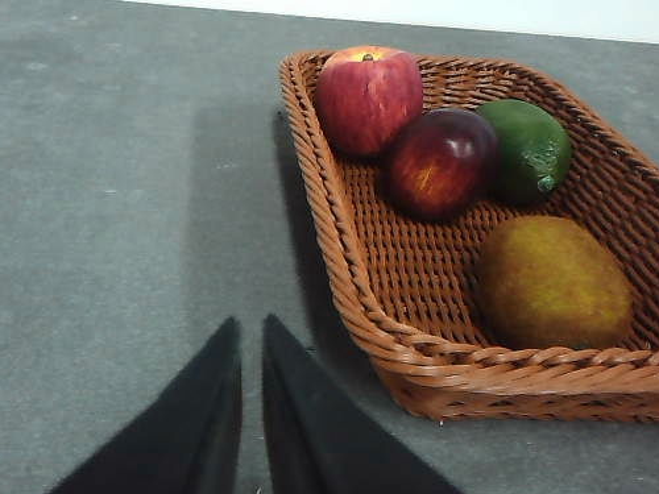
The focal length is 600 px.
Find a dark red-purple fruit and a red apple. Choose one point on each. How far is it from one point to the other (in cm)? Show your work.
Dark red-purple fruit: at (440, 164), depth: about 32.1 cm
Red apple: at (368, 98), depth: about 36.4 cm
Difference across the image: about 5.2 cm
Depth difference = 36.4 - 32.1 = 4.3 cm
Straight-line distance = sqrt(difference across the image^2 + depth difference^2) = sqrt(5.2^2 + 4.3^2) = 6.7 cm
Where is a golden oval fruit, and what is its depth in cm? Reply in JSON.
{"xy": [552, 281], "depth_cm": 24.8}
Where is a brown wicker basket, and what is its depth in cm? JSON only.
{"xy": [357, 268], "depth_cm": 22.6}
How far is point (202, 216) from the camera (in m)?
0.350
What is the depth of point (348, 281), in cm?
22.1
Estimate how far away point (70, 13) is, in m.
0.639
